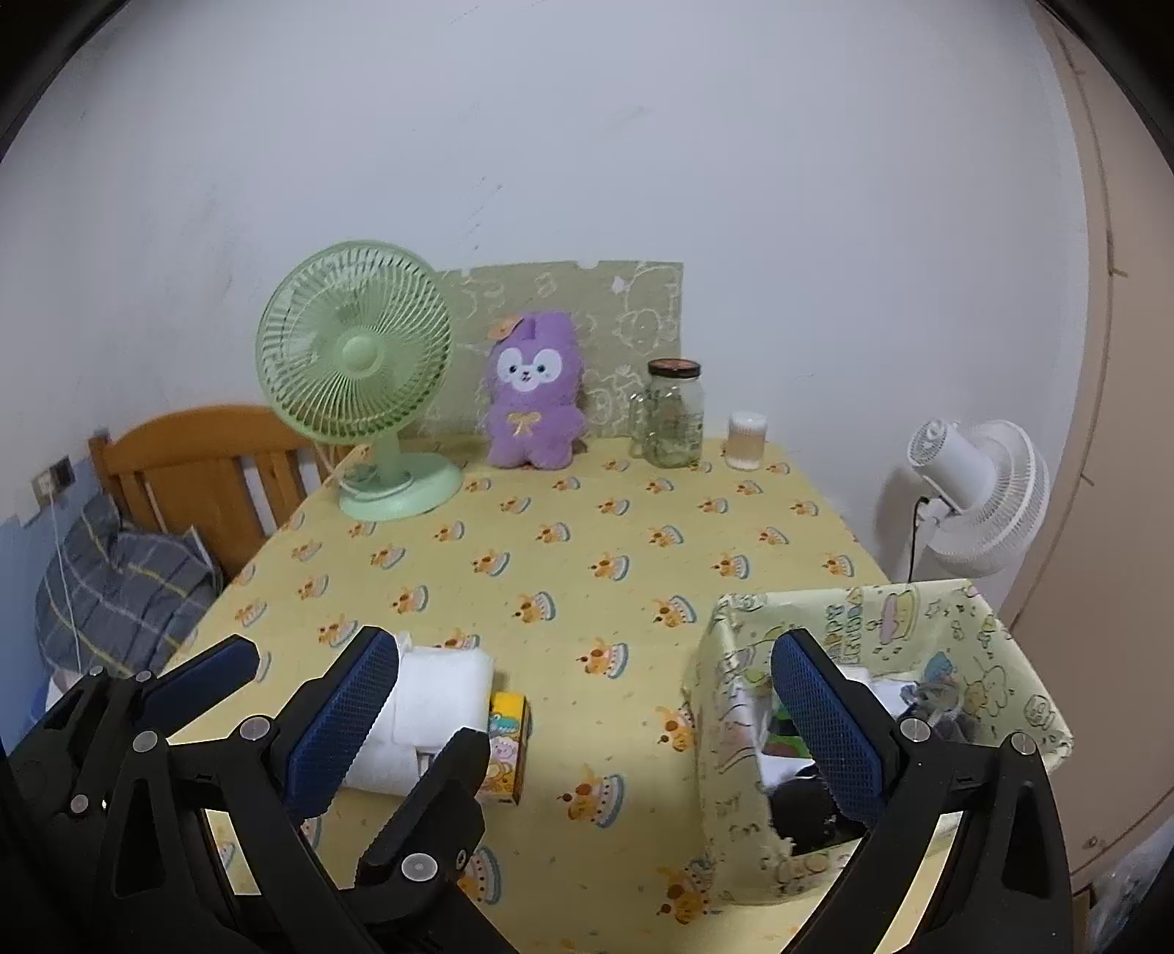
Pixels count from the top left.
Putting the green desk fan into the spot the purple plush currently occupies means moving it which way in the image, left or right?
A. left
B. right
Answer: B. right
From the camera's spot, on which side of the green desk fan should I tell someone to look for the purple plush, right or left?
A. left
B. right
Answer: B. right
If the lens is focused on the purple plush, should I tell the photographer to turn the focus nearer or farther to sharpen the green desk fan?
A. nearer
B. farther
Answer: A. nearer
